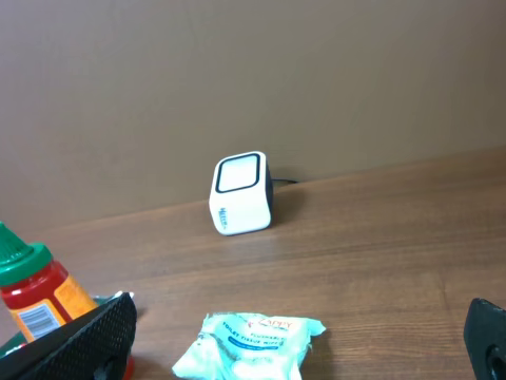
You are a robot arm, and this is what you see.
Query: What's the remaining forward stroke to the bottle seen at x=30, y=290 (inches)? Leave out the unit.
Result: 5.1
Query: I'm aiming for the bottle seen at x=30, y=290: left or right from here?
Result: left
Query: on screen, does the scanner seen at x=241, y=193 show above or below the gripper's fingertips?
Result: above
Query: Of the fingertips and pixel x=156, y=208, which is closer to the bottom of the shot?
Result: the fingertips
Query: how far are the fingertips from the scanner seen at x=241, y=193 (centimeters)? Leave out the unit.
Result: 42.4
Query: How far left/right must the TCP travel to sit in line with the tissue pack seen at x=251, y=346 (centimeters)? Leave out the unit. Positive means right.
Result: -4.3
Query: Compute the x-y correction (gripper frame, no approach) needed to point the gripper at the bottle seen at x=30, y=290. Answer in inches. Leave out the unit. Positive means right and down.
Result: (-8.2, 4.3)
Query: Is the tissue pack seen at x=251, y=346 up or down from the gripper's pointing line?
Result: down
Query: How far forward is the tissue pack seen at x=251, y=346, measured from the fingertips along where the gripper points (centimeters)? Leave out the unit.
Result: 13.6
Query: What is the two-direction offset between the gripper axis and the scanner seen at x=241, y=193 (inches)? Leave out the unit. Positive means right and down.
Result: (-3.5, 5.8)
